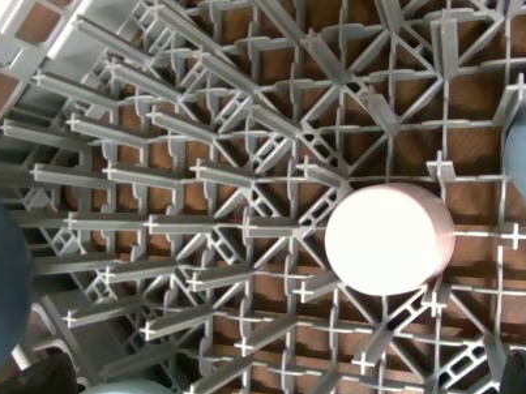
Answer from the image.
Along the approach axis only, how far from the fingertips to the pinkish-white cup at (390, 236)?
128 mm
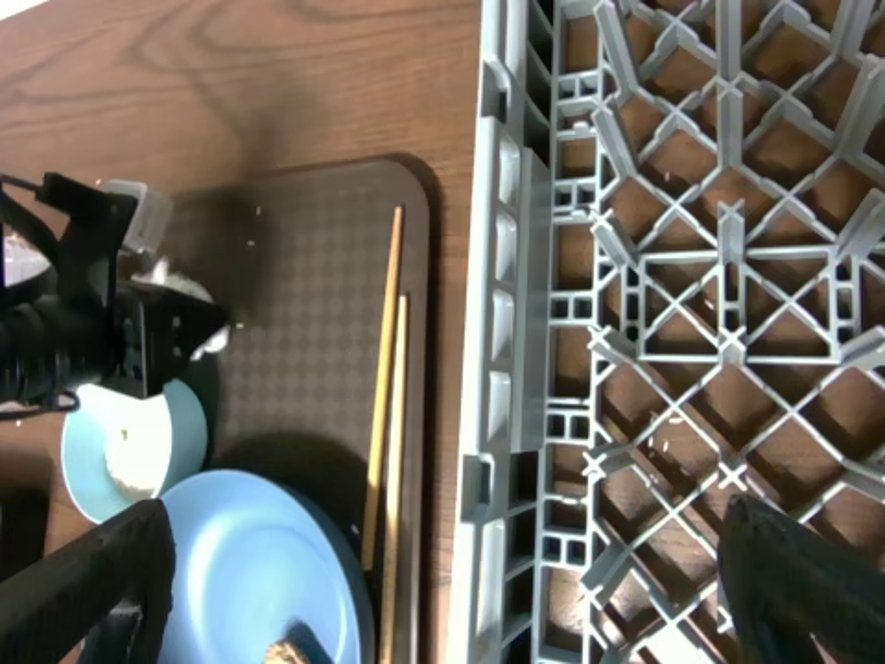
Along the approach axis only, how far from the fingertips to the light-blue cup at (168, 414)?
287 mm
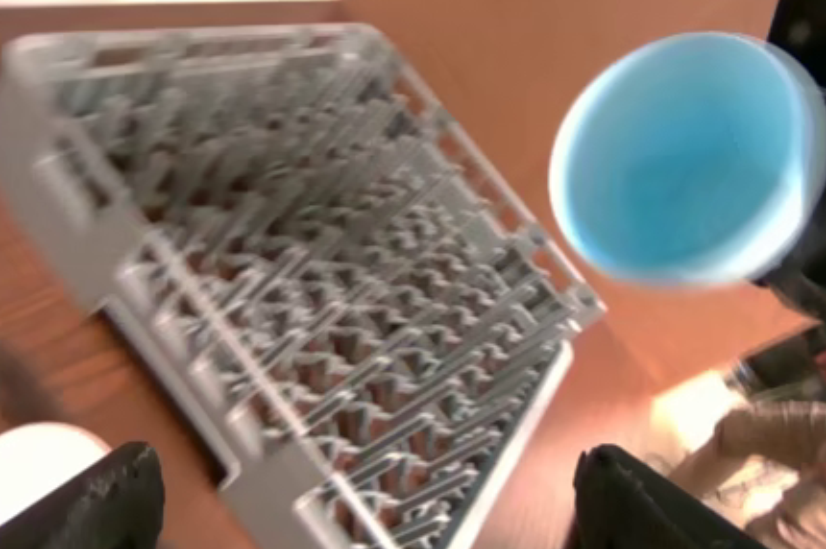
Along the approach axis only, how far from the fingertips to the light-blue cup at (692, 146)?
130 mm
